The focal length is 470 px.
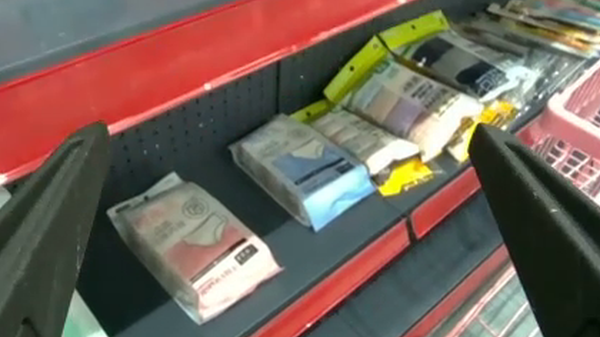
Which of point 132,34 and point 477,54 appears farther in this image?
point 477,54

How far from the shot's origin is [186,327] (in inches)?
20.48

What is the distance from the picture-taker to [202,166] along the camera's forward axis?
0.712 meters

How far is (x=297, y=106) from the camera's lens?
2.662 feet

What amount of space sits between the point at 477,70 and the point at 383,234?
12.24 inches

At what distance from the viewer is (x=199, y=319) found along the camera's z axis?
0.513 meters

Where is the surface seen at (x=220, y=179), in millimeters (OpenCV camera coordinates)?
(-119, 16, 685)

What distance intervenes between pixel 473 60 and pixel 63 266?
2.502 ft

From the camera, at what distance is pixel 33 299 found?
0.265 ft

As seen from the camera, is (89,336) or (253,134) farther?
(253,134)

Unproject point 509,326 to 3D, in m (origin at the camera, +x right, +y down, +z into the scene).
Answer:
(0.451, 0.342, 1.053)

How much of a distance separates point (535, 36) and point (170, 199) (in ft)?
2.660

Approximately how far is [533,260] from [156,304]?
50.4cm

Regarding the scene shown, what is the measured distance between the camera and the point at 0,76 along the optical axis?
6.94 inches

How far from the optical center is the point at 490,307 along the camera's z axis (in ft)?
3.540

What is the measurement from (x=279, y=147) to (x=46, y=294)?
1.953 feet

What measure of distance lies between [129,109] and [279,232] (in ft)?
1.415

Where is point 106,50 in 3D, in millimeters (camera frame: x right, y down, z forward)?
(-85, -52, 196)

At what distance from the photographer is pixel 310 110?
2.603 feet

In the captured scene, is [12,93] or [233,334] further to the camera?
[233,334]

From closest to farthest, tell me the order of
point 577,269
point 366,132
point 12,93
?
point 577,269 → point 12,93 → point 366,132

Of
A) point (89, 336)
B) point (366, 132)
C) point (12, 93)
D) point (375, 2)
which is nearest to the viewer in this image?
point (12, 93)

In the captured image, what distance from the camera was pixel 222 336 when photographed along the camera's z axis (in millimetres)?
518
